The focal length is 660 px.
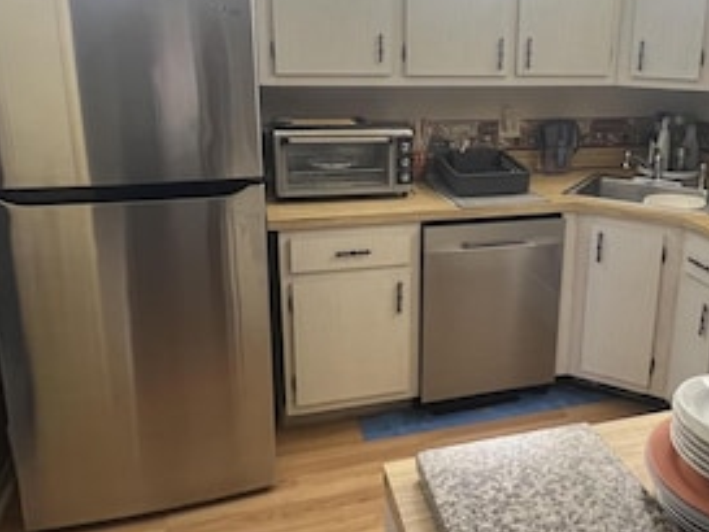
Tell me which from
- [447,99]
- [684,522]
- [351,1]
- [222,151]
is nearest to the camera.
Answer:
[684,522]

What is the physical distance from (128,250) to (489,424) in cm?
148

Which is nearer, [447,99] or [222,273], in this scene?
[222,273]

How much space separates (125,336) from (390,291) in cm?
89

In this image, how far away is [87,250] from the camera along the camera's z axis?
1.99 m

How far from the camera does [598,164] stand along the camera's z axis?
3.01m

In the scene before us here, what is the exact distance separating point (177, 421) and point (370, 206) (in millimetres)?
936

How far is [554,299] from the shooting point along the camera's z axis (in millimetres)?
2561

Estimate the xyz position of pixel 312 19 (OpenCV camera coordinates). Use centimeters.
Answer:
(-13, -92, 243)

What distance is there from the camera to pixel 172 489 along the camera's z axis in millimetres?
2303

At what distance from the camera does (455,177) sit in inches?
100

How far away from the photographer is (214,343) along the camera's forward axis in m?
2.16

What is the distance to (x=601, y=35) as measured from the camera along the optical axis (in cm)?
256

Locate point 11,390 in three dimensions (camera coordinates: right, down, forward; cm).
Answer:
(-93, 33, 212)

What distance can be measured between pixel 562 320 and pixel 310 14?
155cm

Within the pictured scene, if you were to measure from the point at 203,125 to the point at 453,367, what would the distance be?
1.32 meters

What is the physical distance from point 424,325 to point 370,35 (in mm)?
1131

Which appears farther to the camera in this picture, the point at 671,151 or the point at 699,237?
the point at 671,151

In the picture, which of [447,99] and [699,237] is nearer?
[699,237]

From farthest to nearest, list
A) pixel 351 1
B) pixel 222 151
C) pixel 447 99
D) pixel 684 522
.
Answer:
pixel 447 99
pixel 351 1
pixel 222 151
pixel 684 522

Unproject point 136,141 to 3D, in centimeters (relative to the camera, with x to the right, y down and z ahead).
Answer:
(-57, -35, 190)

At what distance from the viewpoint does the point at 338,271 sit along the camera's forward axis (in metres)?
2.43

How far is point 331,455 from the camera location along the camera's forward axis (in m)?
2.56
